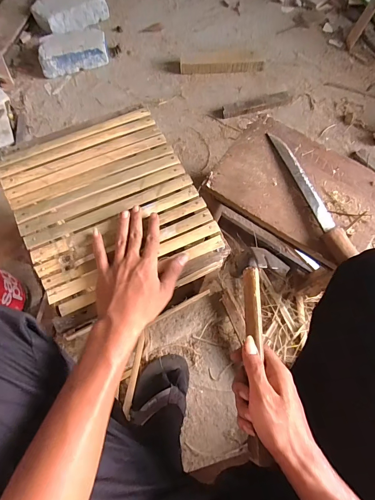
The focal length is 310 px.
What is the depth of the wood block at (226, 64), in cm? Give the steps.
Edge pixels: (179, 64), (264, 60)
Physical size ≈ 26.9 cm
Size in the image = √((264 − 179)² + (64 − 60)²) = 85 px
Distance from the camera = focal length × physical size ÷ size in the image = 310 × 26.9 ÷ 85 = 98.1 cm
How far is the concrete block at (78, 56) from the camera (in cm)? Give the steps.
Edge pixels: (38, 60), (105, 43)
Physical size ≈ 21.9 cm
Size in the image = √((105 − 38)² + (60 − 43)²) = 69 px
Distance from the camera = focal length × physical size ÷ size in the image = 310 × 21.9 ÷ 69 = 98.4 cm
